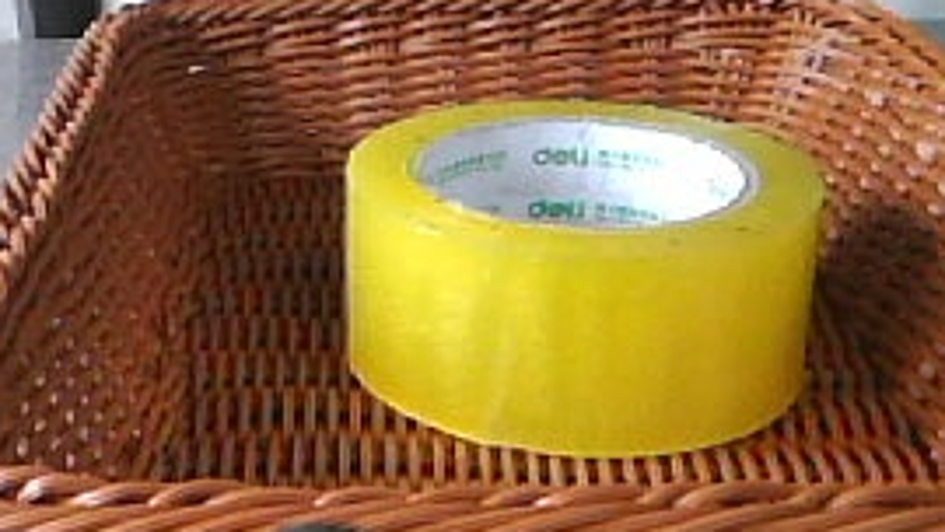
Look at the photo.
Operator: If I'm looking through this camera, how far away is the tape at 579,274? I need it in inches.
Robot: 14.2 in
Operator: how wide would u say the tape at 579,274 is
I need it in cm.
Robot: 10.4 cm
